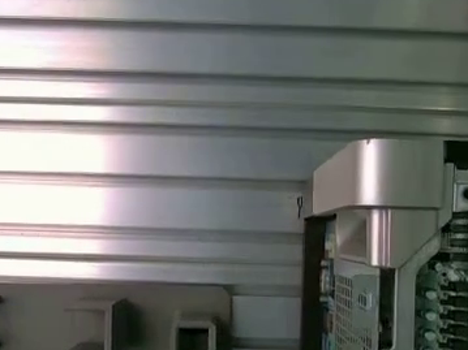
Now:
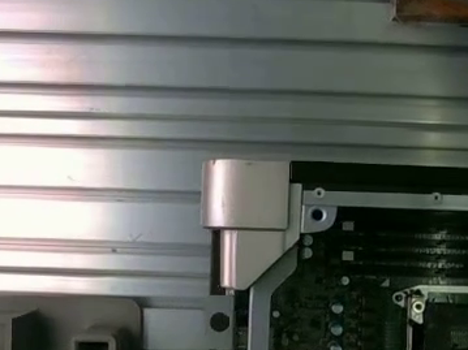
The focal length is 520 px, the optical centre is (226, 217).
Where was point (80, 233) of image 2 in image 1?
[166, 221]
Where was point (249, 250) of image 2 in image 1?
[403, 229]
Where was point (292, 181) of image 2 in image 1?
[446, 160]
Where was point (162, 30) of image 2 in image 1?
[247, 19]
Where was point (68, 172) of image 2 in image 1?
[154, 160]
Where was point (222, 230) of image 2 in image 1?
[372, 210]
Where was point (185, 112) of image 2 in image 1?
[271, 101]
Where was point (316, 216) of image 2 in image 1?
[467, 195]
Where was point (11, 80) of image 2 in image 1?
[96, 68]
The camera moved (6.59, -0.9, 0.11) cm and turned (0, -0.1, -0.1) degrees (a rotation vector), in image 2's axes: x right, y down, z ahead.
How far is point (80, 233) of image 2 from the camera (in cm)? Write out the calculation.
In image 1: (166, 221)
Lens distortion: small
Corrected for the turn = (166, 221) rotated by (0, 0.1, 0.1) degrees = (167, 221)
Parallax in x = 167 − 80 = 87 px
Pixels from centre = 167 − 226 = -59 px
Depth = (focal length × move right − pixels from centre × move ahead) / parallax = (520 × 6.59 − (-59) × 0.11) / 87 = (3426.8 − (-6.49)) / 87 = 3433.29 / 87 = 39.5 cm
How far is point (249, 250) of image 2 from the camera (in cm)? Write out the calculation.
In image 1: (403, 229)
Lens distortion: small
Corrected for the turn = (403, 229) rotated by (0, 0.1, 0.1) degrees = (404, 229)
Parallax in x = 404 − 249 = 155 px
Pixels from centre = 404 − 226 = 178 px
Depth = (focal length × move right − pixels from centre × move ahead) / parallax = (520 × 6.59 − 178 × 0.11) / 155 = (3426.8 − 19.58) / 155 = 3407.22 / 155 = 22.0 cm
